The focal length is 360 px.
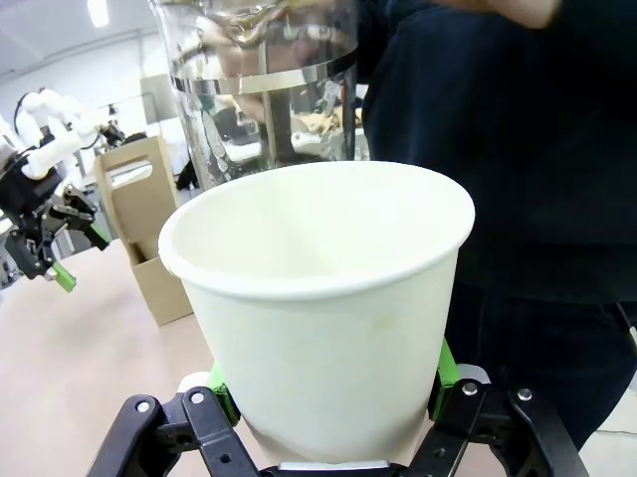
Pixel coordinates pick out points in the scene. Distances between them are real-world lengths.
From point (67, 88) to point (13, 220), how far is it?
6.175 m

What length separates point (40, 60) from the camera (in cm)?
393.9

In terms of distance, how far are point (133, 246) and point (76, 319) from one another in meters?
0.156

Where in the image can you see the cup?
(318, 298)

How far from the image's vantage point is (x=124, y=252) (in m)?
0.679

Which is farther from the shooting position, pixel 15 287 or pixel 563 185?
pixel 15 287

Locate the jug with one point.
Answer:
(264, 98)

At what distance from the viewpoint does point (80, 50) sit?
4.392 m

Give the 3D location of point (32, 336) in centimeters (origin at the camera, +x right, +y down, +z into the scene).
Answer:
(-45.5, 14.2, 43.5)

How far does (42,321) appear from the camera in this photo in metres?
0.474

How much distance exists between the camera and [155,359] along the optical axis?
14.88 inches

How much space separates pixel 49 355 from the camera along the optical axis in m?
0.392

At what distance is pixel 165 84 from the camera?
17.572ft

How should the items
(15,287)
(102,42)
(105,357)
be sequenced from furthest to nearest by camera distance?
(102,42)
(15,287)
(105,357)

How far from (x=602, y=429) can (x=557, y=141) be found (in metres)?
1.381

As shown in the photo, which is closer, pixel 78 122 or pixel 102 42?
pixel 78 122

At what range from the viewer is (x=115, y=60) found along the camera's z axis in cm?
481.1

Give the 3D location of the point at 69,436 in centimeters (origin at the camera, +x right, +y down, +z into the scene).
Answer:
(-25.4, 19.3, 26.9)

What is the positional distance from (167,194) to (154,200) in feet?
0.068
